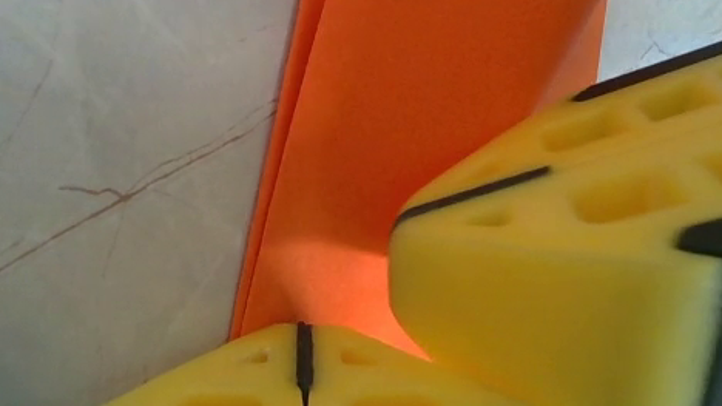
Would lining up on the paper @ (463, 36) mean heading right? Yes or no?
Yes
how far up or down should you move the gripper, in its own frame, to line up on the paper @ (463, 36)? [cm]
4.5 up
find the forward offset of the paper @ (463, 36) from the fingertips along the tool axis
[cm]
2.0
